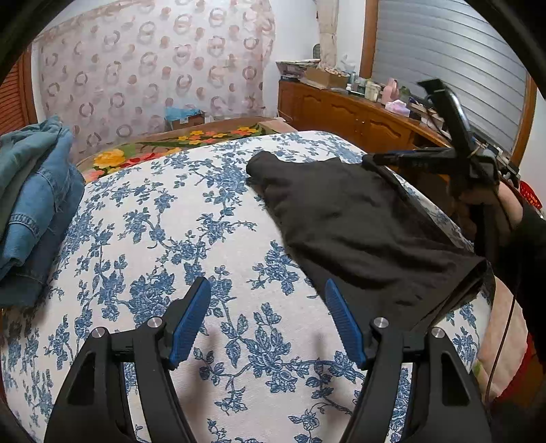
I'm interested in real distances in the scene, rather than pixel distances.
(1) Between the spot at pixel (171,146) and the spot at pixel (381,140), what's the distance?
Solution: 125 cm
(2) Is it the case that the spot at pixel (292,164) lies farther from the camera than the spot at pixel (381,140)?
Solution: nope
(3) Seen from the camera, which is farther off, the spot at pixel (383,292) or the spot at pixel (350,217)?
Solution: the spot at pixel (350,217)
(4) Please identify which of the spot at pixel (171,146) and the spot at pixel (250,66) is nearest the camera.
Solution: the spot at pixel (171,146)
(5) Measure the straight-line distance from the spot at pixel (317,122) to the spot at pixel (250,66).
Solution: 85 cm
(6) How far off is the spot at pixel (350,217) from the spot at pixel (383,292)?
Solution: 9 cm
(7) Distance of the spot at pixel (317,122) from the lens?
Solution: 157 cm
